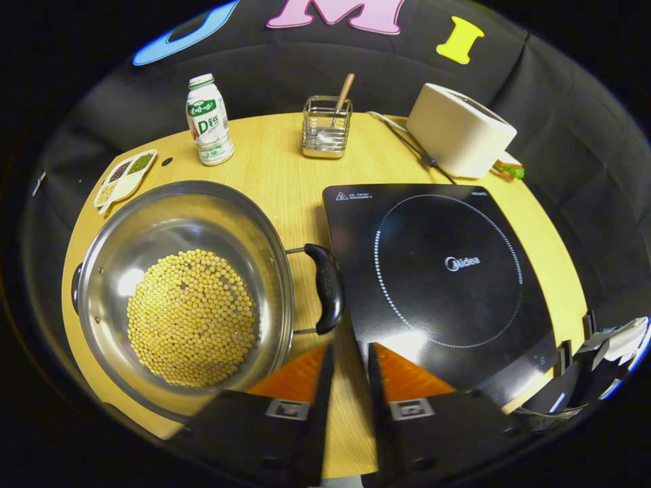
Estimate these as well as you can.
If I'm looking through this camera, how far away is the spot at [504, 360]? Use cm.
Approx. 13.0 cm.
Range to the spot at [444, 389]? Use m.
Approx. 0.067 m.
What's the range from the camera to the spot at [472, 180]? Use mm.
Approx. 343 mm.
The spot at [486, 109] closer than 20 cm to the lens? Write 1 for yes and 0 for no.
0
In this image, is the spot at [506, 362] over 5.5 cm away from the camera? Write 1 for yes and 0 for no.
1
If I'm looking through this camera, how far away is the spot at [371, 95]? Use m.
Approx. 0.487 m.
